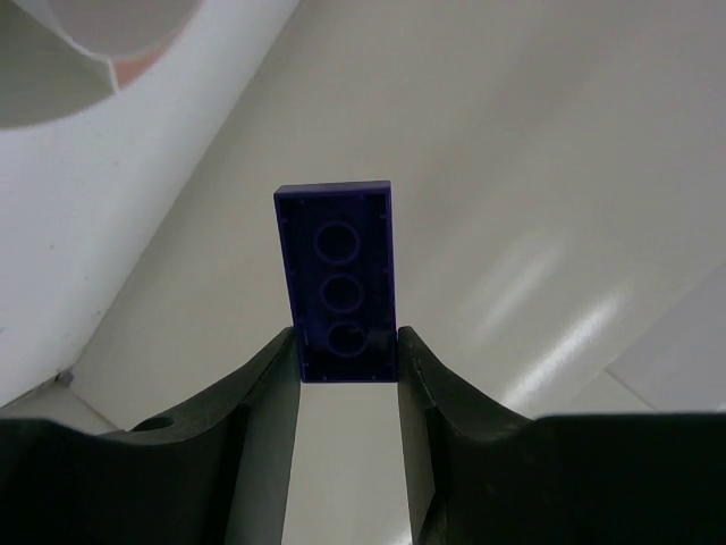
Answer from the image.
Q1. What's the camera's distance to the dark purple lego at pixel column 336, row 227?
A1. Its depth is about 123mm.

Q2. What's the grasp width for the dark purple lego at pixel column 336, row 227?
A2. That'd be about 31mm.

